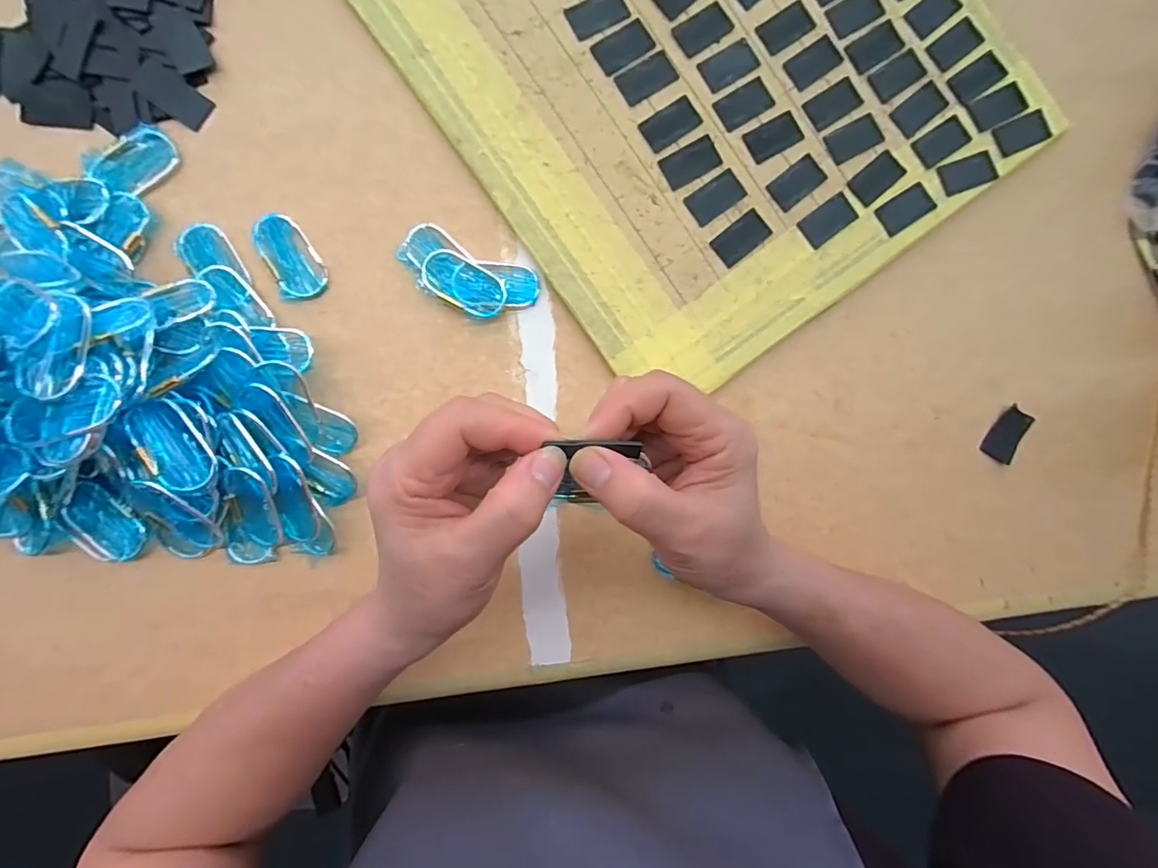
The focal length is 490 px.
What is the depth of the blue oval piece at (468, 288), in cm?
33.4
